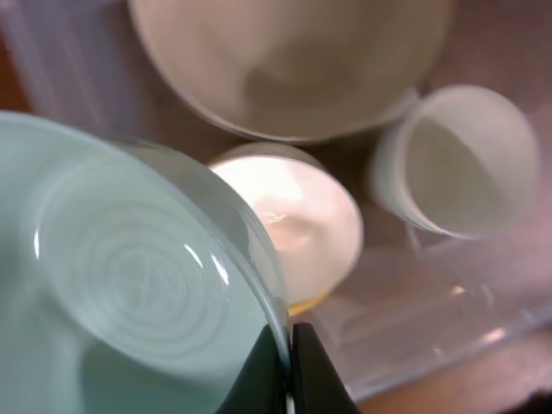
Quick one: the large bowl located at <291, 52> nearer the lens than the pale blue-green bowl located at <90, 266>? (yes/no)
No.
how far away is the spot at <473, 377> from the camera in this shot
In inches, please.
Approx. 13 inches.
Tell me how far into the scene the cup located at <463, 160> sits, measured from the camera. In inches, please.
Approx. 10 inches.
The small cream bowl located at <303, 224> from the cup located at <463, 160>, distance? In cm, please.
Approx. 12 centimeters.
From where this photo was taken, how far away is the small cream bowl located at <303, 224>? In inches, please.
Approx. 11 inches.
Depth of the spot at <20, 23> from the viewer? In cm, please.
Approx. 31 centimeters.
